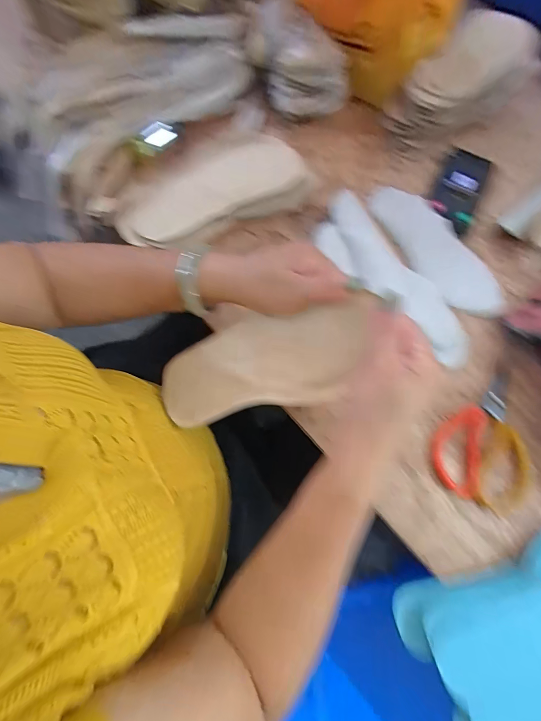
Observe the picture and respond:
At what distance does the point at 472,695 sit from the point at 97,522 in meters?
0.33

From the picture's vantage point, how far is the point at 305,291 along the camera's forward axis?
27.8cm

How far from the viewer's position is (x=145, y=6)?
49.9 cm

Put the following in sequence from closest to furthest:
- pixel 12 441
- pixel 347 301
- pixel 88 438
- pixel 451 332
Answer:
pixel 12 441
pixel 88 438
pixel 347 301
pixel 451 332

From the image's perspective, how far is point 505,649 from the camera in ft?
0.91

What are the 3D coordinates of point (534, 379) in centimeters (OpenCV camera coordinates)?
(33.3, 2.3, 41.5)

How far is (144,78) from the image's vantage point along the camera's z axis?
47.6cm

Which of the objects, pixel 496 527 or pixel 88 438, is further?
pixel 496 527

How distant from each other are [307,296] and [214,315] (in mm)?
104

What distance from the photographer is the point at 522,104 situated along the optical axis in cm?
51.3

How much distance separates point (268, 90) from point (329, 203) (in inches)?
8.18

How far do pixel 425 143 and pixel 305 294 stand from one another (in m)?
0.42

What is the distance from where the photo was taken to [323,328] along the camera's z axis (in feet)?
0.93

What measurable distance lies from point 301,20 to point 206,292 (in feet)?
1.50

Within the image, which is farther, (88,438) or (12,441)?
(88,438)

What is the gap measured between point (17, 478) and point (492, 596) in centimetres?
40.2

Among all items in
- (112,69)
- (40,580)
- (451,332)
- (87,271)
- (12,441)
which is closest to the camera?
(40,580)

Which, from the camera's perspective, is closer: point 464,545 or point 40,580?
point 40,580

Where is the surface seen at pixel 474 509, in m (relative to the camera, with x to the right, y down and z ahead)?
(0.225, 0.164, 0.362)

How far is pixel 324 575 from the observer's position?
0.25m

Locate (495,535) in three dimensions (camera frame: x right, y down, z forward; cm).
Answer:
(24.2, 18.8, 35.4)

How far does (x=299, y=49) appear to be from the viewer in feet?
1.57

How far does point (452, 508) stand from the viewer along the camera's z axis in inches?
14.25
